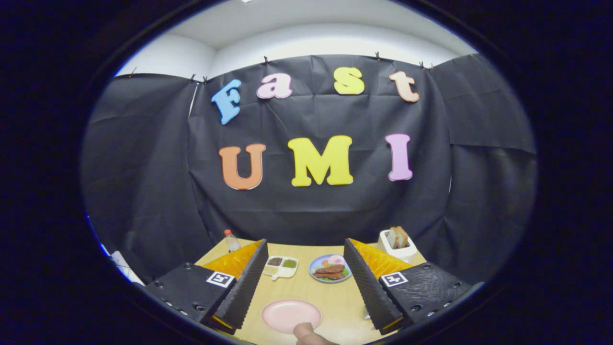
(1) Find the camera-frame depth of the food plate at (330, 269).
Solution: 21.1 inches
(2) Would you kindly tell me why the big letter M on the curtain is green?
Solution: The big letter M is actually yellow, not green.
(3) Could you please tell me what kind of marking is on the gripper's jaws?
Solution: Each jaw has a square black-and-white marker on it.
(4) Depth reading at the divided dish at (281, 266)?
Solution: 22.7 inches
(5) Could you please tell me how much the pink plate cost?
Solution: I'm afraid the photo can't show what the pink plate cost.
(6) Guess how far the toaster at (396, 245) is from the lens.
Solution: 19.5 inches
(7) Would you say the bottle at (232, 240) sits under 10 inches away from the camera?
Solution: No
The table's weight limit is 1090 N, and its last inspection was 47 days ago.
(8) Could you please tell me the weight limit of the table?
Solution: The table's weight limit is 1090 N.
